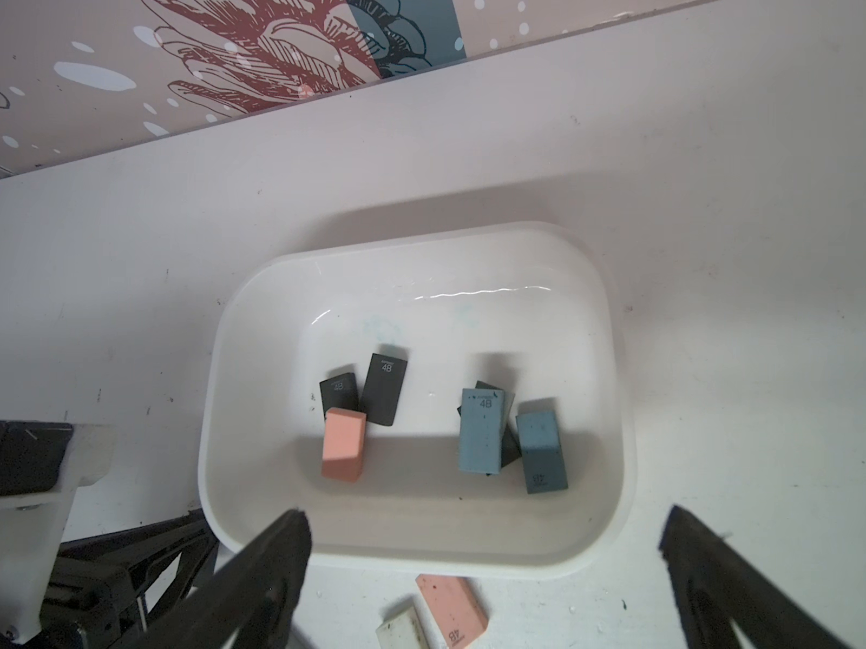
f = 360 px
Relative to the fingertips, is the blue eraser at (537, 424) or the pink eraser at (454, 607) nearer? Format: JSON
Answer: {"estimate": "blue eraser"}
